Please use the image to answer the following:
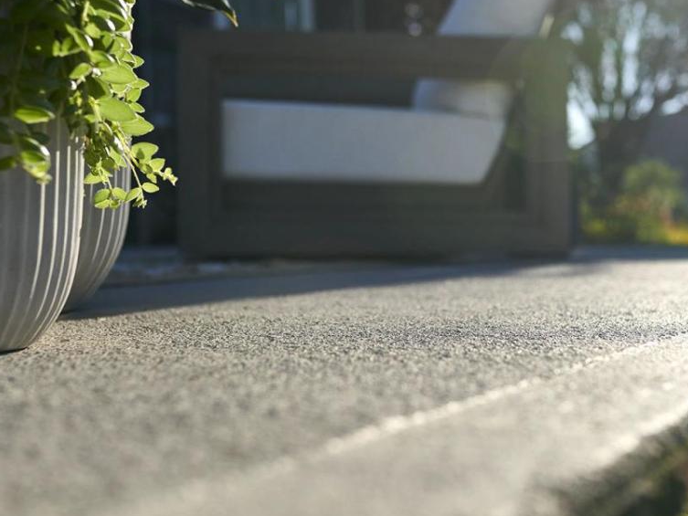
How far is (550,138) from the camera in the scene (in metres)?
4.37

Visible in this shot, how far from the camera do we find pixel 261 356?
1.30 meters

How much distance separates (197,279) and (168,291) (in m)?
0.52

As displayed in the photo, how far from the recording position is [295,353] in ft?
4.33

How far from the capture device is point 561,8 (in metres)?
4.87

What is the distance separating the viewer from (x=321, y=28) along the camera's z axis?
322 inches

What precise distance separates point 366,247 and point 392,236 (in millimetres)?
124

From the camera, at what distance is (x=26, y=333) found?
1.39 metres

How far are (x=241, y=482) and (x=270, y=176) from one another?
10.8 ft

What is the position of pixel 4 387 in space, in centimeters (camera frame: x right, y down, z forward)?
(-39, 15, 108)

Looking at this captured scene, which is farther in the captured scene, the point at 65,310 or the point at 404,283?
the point at 404,283

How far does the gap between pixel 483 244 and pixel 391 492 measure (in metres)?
3.57

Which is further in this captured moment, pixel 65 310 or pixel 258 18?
pixel 258 18

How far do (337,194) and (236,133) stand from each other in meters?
0.50

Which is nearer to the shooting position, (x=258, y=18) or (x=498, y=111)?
(x=498, y=111)

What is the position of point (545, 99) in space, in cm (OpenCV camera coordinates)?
(93, -74, 434)

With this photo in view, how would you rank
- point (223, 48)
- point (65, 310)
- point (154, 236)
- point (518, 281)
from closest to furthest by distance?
1. point (65, 310)
2. point (518, 281)
3. point (223, 48)
4. point (154, 236)

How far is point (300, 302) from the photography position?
222cm

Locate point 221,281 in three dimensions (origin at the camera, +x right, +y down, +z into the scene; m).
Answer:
(-0.40, 0.08, 3.10)

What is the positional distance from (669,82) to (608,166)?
2.09 m

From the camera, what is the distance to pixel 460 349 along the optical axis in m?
1.35

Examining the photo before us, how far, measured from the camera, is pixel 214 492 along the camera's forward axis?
2.17ft

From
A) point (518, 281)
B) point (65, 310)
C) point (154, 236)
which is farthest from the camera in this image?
point (154, 236)
